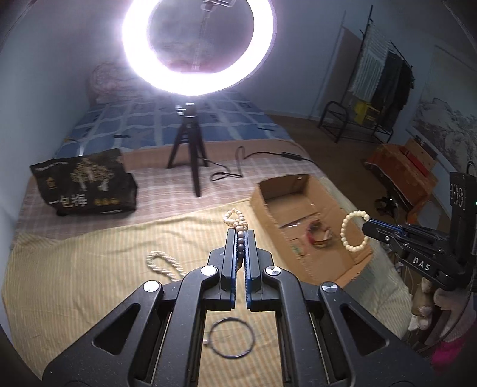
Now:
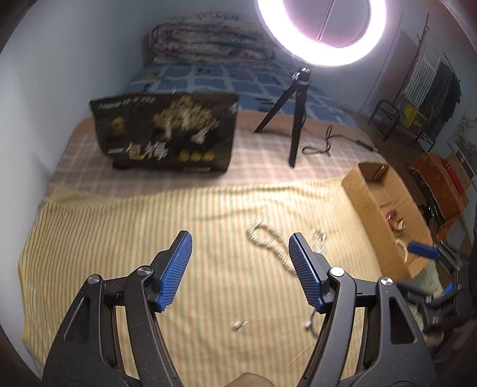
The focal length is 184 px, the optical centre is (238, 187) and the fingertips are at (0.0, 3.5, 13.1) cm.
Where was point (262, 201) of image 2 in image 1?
[161, 233]
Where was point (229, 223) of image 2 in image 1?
[133, 254]
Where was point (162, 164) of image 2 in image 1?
[87, 209]
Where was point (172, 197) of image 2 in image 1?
[93, 236]
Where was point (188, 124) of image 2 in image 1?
[93, 178]
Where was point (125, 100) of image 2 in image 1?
[50, 164]
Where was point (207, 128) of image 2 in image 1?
[107, 179]
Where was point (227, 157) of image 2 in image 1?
[130, 199]
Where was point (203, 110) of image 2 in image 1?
[100, 166]
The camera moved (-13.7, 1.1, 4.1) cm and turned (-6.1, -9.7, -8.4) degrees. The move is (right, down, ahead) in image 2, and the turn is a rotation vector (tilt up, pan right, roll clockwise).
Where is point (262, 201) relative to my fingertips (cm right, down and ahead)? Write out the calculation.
In image 1: (161, 233)
Lens distortion: too large to triangulate
Depth by eye ≈ 30.2 cm
Right of the camera = (x − centre x) × depth / focal length = (262 − 238) × 30.2 / 184 = 3.9 cm
Down from the camera = (y − centre y) × depth / focal length = (201 − 187) × 30.2 / 184 = 2.3 cm
From the fingertips = (right, down, depth) − fingertips = (3.9, 2.3, 30.2) − (0.0, 3.5, 13.1) = (3.9, -1.2, 17.1) cm
Between the fingers? no
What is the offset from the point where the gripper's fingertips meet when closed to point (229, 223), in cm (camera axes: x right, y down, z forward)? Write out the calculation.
In image 1: (133, 254)
Lens distortion: too large to triangulate
Depth by eye ≈ 26.9 cm
Right of the camera = (x − centre x) × depth / focal length = (229 − 238) × 26.9 / 184 = -1.3 cm
Down from the camera = (y − centre y) × depth / focal length = (223 − 187) × 26.9 / 184 = 5.3 cm
From the fingertips = (right, down, depth) − fingertips = (-1.3, 5.3, 26.9) − (0.0, 3.5, 13.1) = (-1.3, 1.8, 13.8) cm
Between the fingers? no
